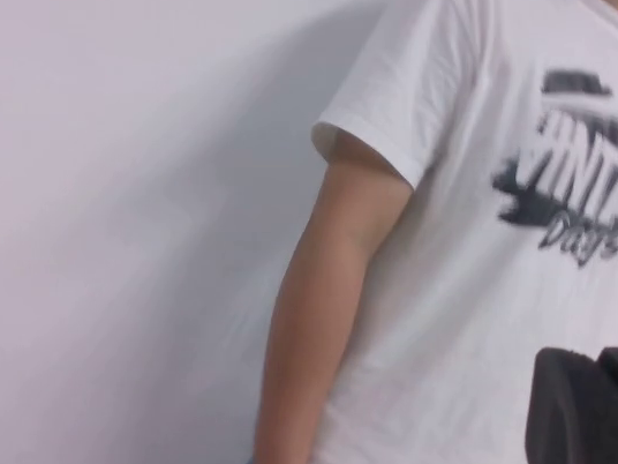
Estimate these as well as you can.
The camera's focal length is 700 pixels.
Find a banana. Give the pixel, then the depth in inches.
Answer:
not in the image
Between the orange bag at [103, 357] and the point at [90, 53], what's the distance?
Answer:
not in frame
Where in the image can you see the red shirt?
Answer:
not in view
